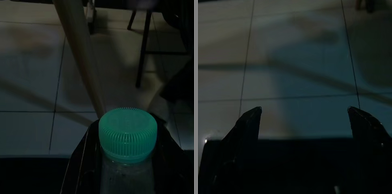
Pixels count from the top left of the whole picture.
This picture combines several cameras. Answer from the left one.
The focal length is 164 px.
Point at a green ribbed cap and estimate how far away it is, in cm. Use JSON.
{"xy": [128, 133], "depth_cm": 6.4}
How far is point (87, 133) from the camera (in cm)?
7.9
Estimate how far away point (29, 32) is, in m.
0.841
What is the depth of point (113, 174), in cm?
6.9
